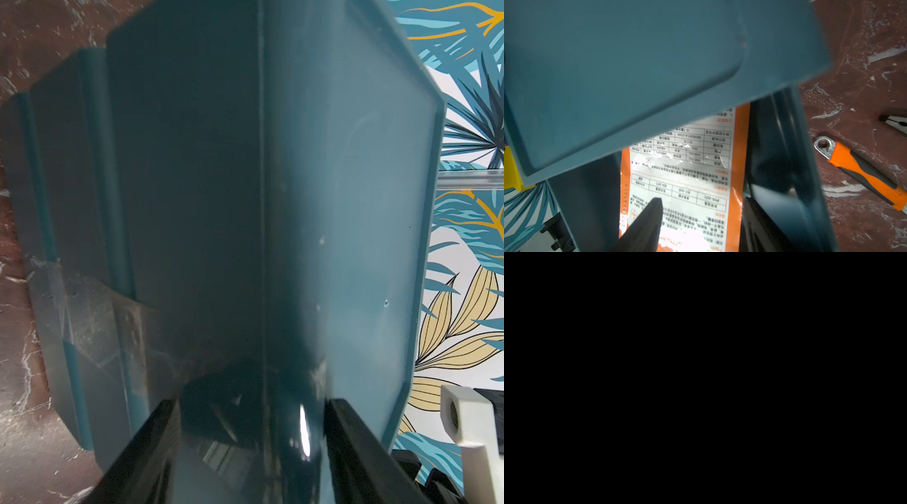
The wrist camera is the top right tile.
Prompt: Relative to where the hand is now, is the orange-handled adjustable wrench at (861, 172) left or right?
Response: right

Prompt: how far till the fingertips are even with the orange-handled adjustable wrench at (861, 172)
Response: around 3.2 inches

